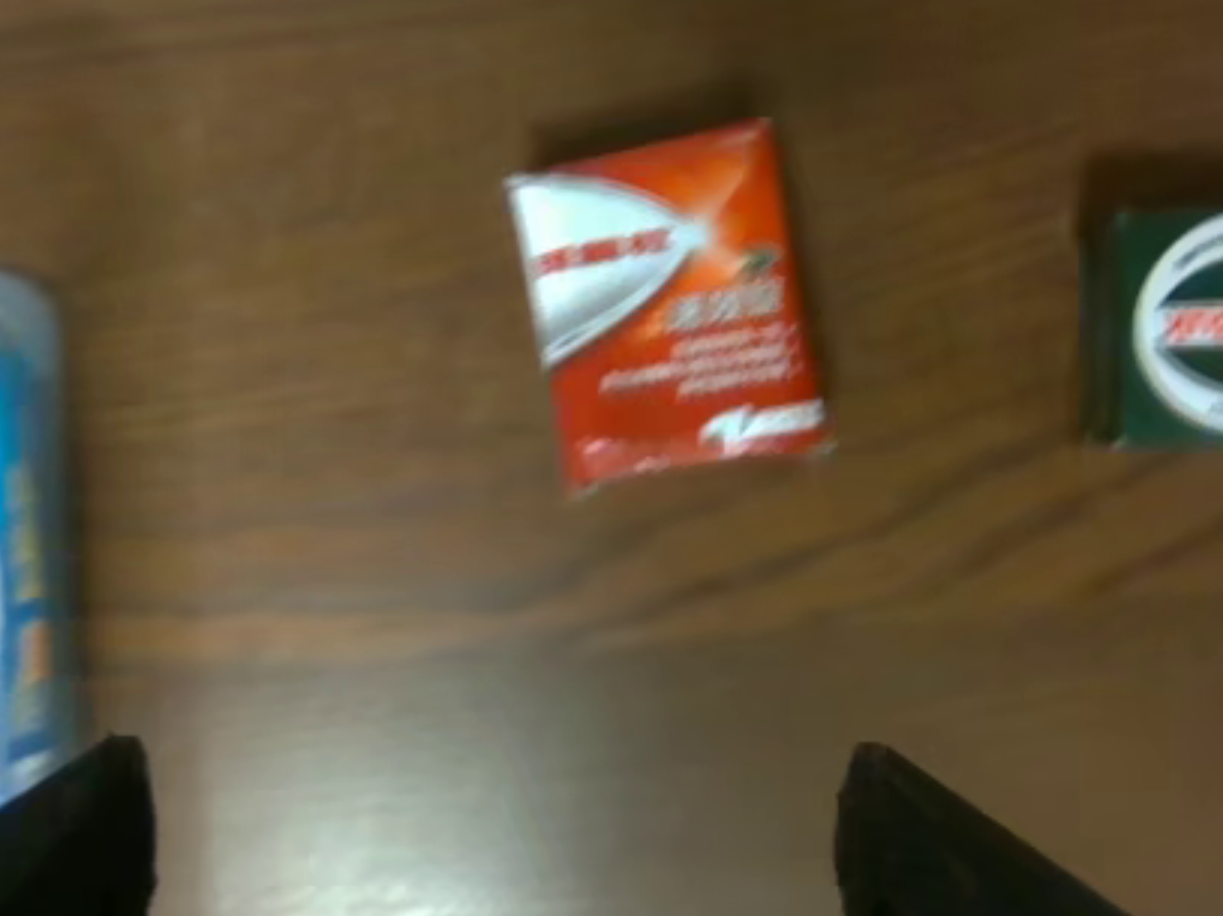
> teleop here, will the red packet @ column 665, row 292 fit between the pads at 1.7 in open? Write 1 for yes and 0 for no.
0
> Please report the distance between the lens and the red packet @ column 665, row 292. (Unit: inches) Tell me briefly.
The red packet @ column 665, row 292 lies at roughly 9.8 in from the camera.
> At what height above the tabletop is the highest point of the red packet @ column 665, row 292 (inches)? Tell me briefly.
The top of the red packet @ column 665, row 292 is 1.4 in above the tabletop.
